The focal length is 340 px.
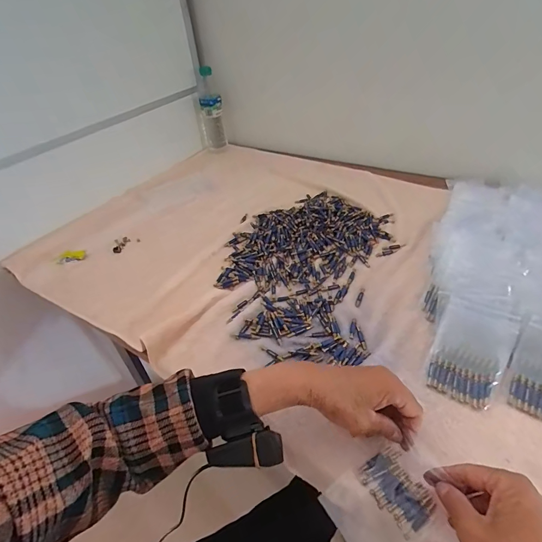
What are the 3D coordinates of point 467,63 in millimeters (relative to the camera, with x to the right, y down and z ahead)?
(631, -667, 1107)

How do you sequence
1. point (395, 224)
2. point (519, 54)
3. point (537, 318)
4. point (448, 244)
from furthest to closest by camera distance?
point (519, 54) > point (395, 224) > point (448, 244) > point (537, 318)

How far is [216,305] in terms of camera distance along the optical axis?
53.4 centimetres

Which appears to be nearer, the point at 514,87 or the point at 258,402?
the point at 258,402

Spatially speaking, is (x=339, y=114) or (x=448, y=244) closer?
(x=448, y=244)

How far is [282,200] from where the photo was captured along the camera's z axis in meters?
0.773

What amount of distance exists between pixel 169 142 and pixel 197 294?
1.981 feet

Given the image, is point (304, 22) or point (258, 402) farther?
point (304, 22)

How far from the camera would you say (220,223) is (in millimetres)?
716

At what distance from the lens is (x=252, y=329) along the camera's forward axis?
496 millimetres

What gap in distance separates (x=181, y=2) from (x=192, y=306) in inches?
35.58

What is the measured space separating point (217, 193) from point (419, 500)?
0.700m

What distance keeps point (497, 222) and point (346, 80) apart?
25.97 inches

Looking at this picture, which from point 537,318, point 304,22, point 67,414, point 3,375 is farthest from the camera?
point 304,22

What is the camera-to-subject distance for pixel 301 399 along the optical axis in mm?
323

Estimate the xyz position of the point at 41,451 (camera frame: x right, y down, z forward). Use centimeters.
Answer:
(-18.1, 14.2, 27.1)

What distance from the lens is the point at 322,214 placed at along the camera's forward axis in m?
0.688

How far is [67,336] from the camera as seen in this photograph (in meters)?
0.814

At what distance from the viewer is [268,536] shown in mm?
551

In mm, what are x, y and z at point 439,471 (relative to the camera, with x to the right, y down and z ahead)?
(156, 186, 318)

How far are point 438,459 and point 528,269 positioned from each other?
0.284 metres

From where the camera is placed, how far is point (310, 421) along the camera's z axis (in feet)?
1.265

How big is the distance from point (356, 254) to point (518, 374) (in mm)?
292
